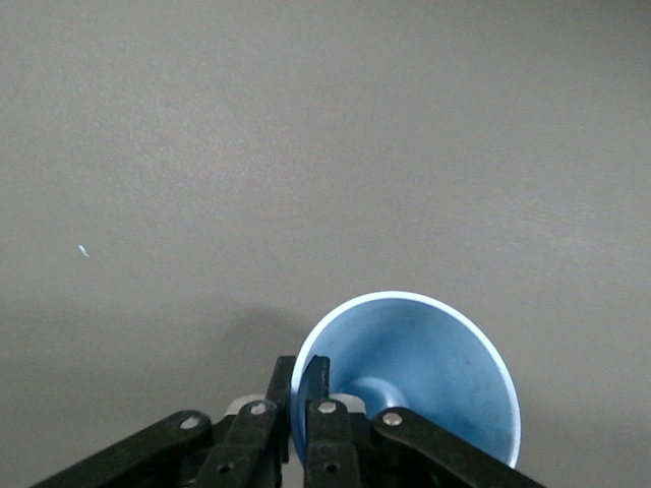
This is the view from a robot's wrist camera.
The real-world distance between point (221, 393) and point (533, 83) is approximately 291 mm.
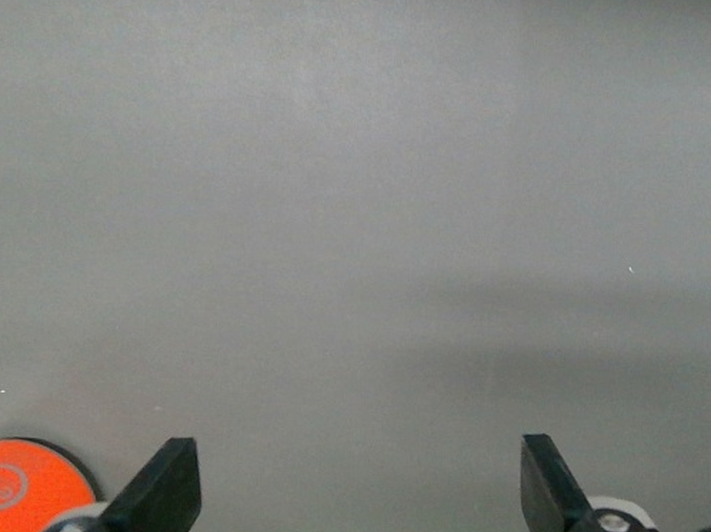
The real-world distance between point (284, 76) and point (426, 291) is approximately 266 mm.
